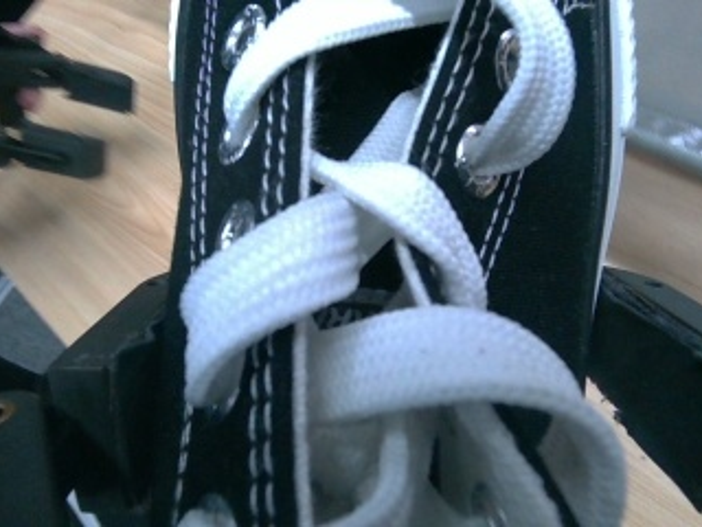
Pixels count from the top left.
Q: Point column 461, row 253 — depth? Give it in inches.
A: 2.5 in
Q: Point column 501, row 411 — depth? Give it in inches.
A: 2.4 in
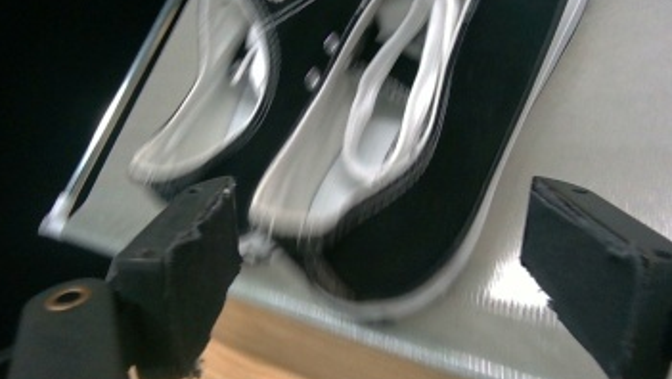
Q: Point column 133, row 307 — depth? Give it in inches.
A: 2.7 in
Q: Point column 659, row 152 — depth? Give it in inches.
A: 12.3 in
